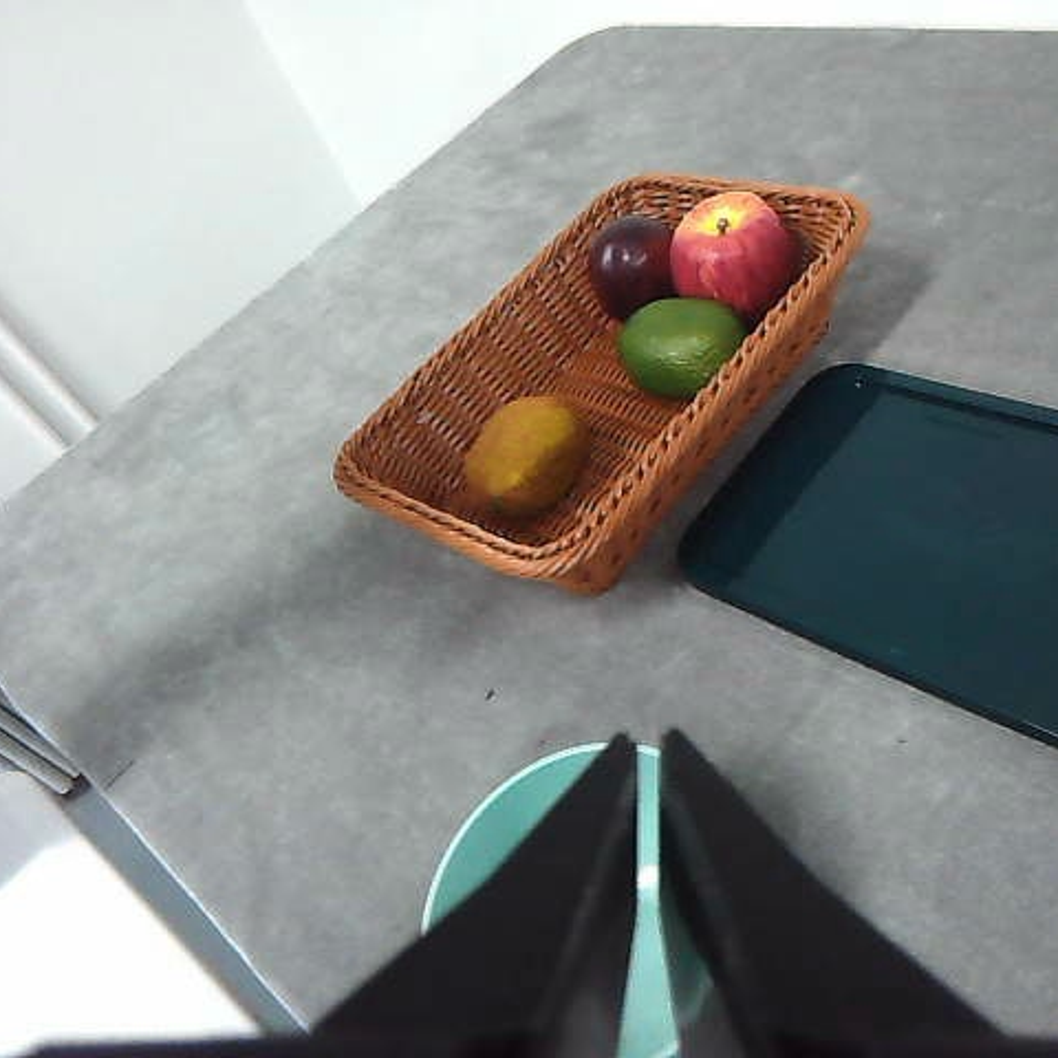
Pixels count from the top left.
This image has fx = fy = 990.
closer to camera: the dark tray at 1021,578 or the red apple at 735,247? The dark tray.
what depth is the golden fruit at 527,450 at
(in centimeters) Approx. 51.0 cm.
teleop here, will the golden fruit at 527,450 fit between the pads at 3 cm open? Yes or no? No.
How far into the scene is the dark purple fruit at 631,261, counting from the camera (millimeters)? Approx. 573 mm.
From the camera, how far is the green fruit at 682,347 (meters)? Approx. 0.520 m.
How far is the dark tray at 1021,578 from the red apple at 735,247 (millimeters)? Approx. 231 mm.
